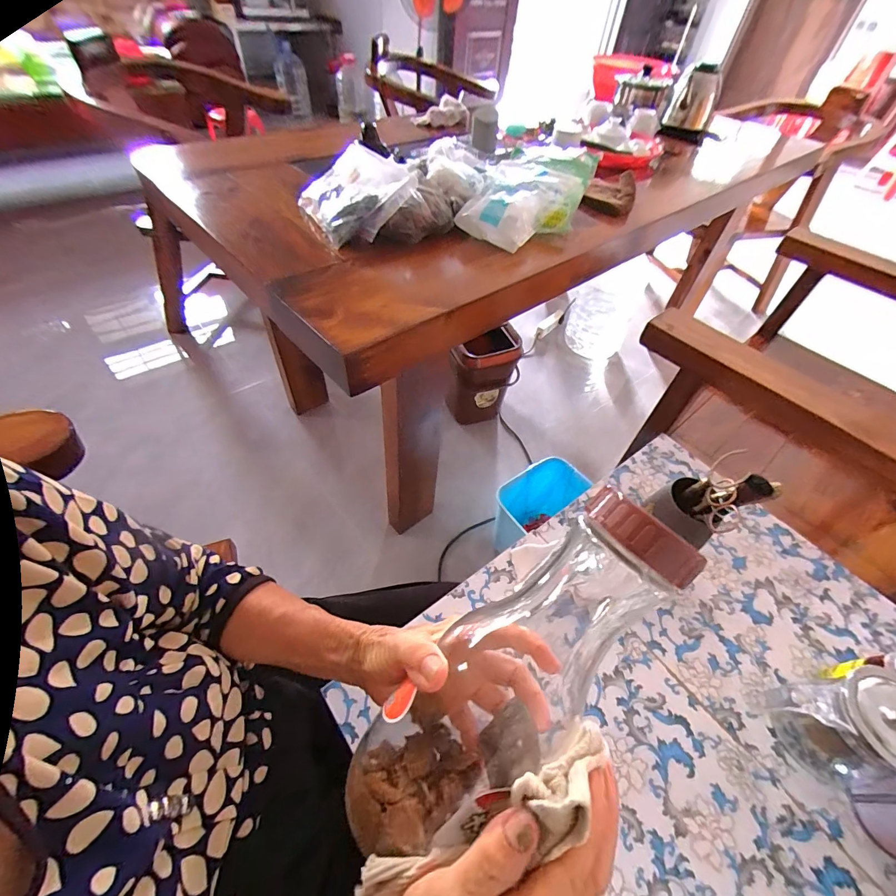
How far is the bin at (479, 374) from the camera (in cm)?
128.1
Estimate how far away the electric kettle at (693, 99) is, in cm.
119.6
